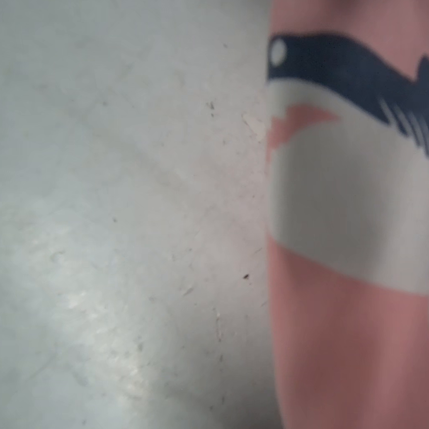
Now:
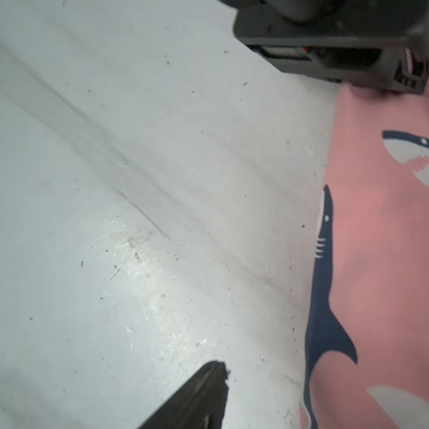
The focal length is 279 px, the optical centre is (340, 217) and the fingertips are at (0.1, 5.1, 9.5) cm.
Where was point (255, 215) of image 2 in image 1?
[138, 261]
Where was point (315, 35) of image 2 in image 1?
out of view
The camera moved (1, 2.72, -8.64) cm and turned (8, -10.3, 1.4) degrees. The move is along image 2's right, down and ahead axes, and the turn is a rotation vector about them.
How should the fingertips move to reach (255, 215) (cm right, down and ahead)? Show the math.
In image 1: (138, 261)
Lens distortion: small
With the camera's turn undone = (138, 261) rotated by (-8, 10.3, -1.4) degrees = (203, 299)
Parallax in y = 299 − 215 = 84 px
Pixels from centre = 299 − 217 = 82 px
Depth = (focal length × move down − pixels from centre × move ahead) / parallax = (279 × 2.72 − 82 × (-8.64)) / 84 = (758.88 − (-708.48)) / 84 = 1467.36 / 84 = 17.5 cm
Right of the camera = (x − centre x) × depth / focal length = (255 − 340) × 17.5 / 279 = -5.3 cm
Down from the camera = (y − centre y) × depth / focal length = (215 − 217) × 17.5 / 279 = -0.1 cm
From the fingertips = (right, down, depth) − fingertips = (-5.3, -0.1, 17.5) − (0.1, 5.1, 9.5) = (-5.4, -5.2, 8.0) cm
Between the fingers? no
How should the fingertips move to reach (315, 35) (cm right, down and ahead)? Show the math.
In image 1: out of view, so can't triangulate
Estimated depth ≈ 10.3 cm
Right of the camera ≈ -0.9 cm
Down from the camera ≈ -6.3 cm
From the fingertips = (right, down, depth) − fingertips = (-0.9, -6.3, 10.3) − (0.1, 5.1, 9.5) = (-1.0, -11.4, 0.8) cm
Between the fingers? no
